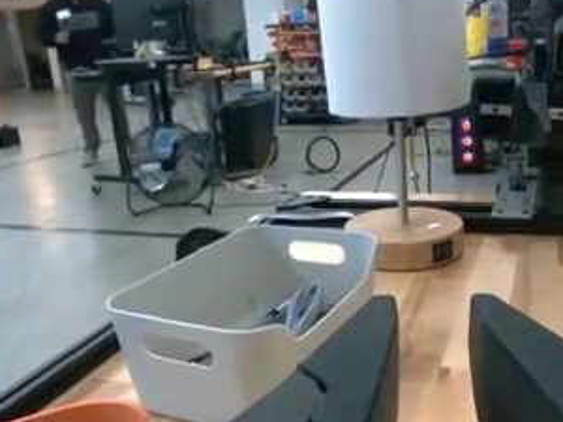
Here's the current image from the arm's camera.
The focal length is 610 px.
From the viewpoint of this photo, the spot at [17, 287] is 275 cm away.
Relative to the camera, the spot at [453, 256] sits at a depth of 58 cm.
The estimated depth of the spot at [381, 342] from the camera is 8 cm.
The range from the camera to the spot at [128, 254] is 293 cm.
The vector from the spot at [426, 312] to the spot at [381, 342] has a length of 42 cm.
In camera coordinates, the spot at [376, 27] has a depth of 52 cm.
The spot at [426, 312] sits 48 cm from the camera.
